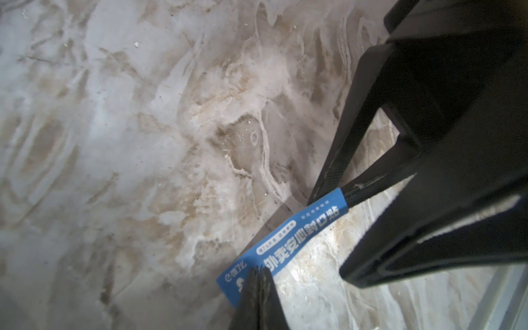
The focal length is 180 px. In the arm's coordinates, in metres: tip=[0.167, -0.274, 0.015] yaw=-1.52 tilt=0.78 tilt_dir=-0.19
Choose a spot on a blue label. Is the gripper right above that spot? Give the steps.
Blue label: pixel (288, 245)
Going straight down, the gripper lands at: (257, 273)
Offset right in the picture ~ 0.014 m
Offset up in the picture ~ 0.013 m
Picture right, in the arm's axes = (cos(yaw), sin(yaw)) = (cos(-1.52), sin(-1.52)) = (0.051, -0.999)
Picture up, in the arm's axes = (-sin(yaw), cos(yaw)) = (0.999, 0.051)
Move = offset right * picture right + offset up * picture up = 0.014 * (0.051, -0.999) + 0.013 * (0.999, 0.051) = (0.014, -0.013) m
Goal = tip + move = (0.167, -0.274) + (0.014, -0.013) = (0.181, -0.287) m
Distance to move = sqrt(0.014**2 + (-0.013)**2) = 0.019 m
Lined up (within 0.02 m)? 0.019 < 0.02, so yes
